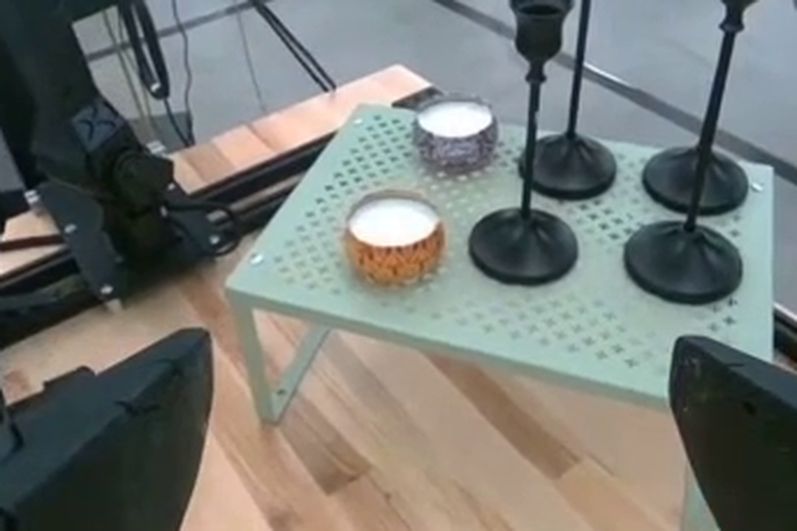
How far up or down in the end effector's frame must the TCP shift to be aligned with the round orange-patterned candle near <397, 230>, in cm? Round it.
10 cm down.
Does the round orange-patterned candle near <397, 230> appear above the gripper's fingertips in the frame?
Yes.
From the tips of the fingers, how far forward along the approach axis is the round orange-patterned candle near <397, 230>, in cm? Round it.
Approx. 34 cm.
